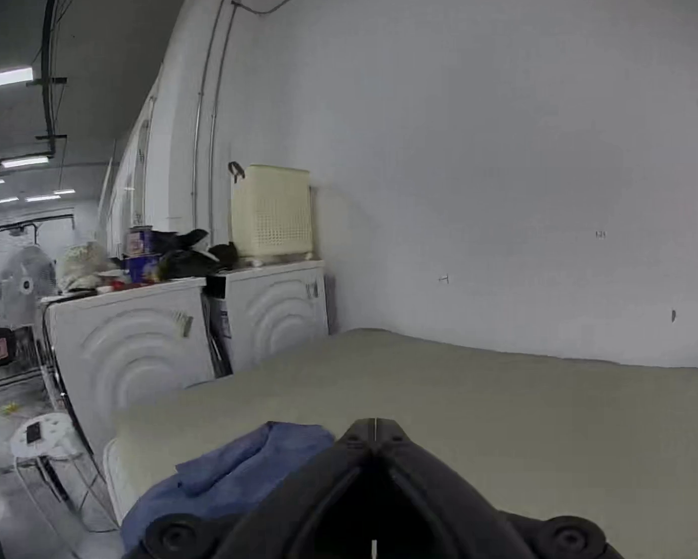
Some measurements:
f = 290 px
[request] Tell me: the point at (444, 131) or the point at (356, 320), which is nearer the camera?
[reply] The point at (444, 131).
[request] Depth to the point at (276, 344), please. I need it in centimetres. Roughly is fine.
[reply] 121cm.
[request] How far back from the lens is the point at (540, 334) in centimetres? Roughly is fine.
[reply] 92cm.
[request] For my depth test, please say which of the point at (205, 423) and the point at (155, 354) is the farther object.
[reply] The point at (155, 354).
[request] So how far away from us is the point at (426, 437) in this picture in centimetres? Roughly is fine.
[reply] 53cm.
[request] How far is the point at (444, 131) from the point at (356, 320) in centimetres? Roughly is fine.
[reply] 104cm.
